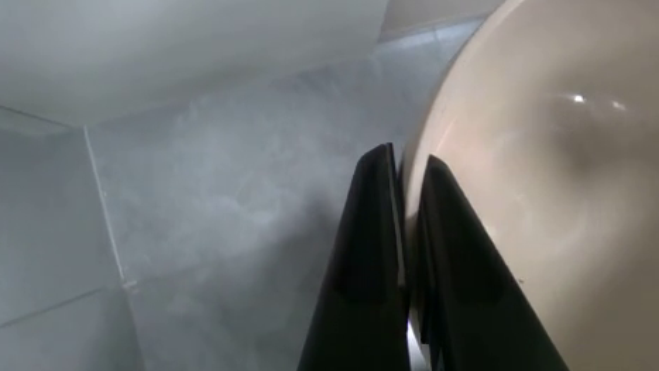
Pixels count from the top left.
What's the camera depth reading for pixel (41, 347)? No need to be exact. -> 50cm
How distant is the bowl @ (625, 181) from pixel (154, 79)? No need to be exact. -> 48cm
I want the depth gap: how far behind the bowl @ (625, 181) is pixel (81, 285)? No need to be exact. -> 45cm
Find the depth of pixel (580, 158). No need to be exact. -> 16cm
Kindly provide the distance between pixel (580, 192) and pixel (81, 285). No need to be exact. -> 61cm
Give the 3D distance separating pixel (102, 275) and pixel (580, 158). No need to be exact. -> 65cm
